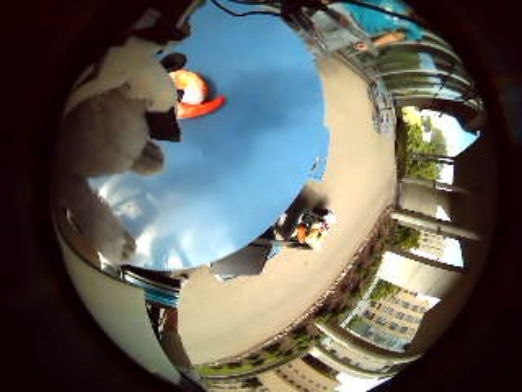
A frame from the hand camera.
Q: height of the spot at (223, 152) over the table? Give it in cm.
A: The spot at (223, 152) is 0.0 cm above the table.
